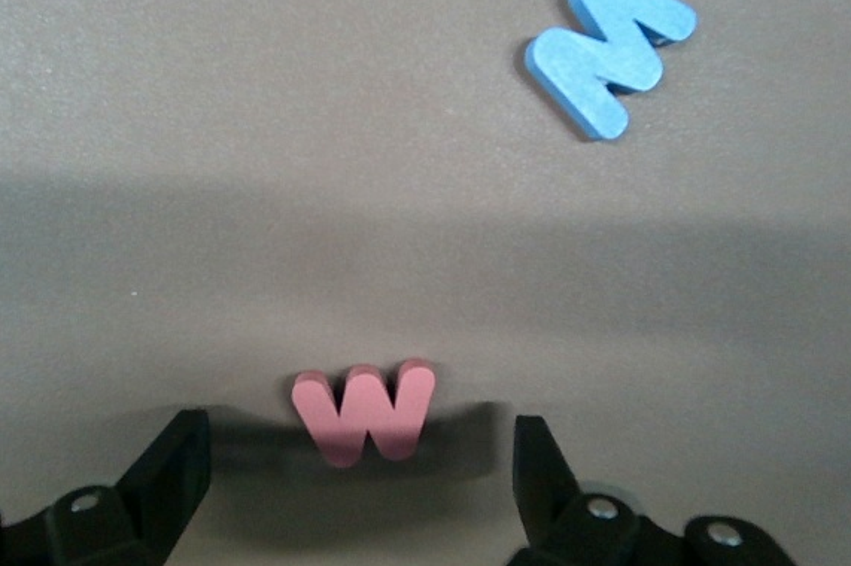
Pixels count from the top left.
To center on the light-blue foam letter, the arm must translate right.
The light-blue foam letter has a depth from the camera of fourteen centimetres.
